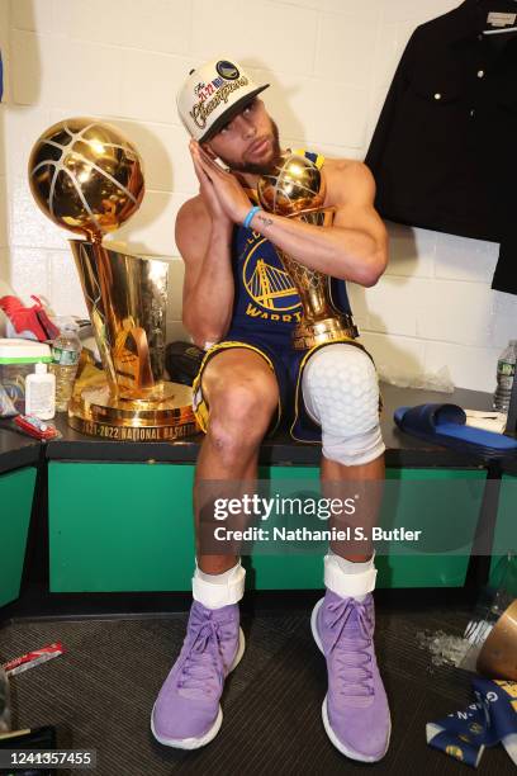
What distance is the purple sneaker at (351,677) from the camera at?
1.58 metres
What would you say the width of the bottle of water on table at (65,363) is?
0.05 metres
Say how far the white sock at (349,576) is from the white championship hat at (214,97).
0.90 metres
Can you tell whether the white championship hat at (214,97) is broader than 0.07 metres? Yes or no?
yes
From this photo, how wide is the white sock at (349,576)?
0.09 metres
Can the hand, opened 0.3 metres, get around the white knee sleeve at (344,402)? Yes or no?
yes
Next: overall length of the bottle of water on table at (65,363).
0.20 metres
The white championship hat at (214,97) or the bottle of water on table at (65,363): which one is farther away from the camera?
the bottle of water on table
